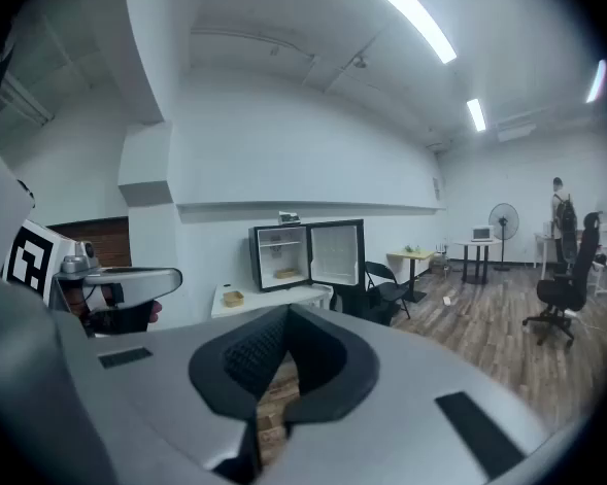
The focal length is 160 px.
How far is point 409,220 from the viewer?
2559 mm

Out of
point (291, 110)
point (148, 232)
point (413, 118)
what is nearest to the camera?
point (148, 232)

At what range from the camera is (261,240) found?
1.25m

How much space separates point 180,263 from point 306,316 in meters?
1.37

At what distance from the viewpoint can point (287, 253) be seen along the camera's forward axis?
4.459ft

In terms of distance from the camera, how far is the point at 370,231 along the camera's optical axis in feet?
6.78

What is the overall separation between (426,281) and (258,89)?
413.9cm

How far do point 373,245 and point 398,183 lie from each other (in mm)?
1159

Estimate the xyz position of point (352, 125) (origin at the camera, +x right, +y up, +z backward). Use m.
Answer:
(0.716, 1.622, -1.796)

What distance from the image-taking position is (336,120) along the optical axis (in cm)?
166.4

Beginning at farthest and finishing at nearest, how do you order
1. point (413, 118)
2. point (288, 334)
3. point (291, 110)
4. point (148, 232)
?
point (413, 118) → point (291, 110) → point (148, 232) → point (288, 334)

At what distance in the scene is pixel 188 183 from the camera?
3.293ft

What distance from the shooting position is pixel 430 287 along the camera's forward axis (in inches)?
94.58

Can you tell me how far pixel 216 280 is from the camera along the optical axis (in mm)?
1274

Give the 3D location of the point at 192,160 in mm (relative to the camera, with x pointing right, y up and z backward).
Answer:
(-909, 668, -995)

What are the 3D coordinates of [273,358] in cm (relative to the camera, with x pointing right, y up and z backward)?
(-1.7, -7.3, -8.4)

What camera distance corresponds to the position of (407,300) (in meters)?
2.15

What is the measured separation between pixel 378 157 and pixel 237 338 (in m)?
2.63

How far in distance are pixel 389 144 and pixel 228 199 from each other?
264.3cm

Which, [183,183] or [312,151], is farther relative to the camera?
[312,151]

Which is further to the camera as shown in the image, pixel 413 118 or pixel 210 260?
pixel 413 118

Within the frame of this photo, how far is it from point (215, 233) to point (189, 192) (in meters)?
0.42
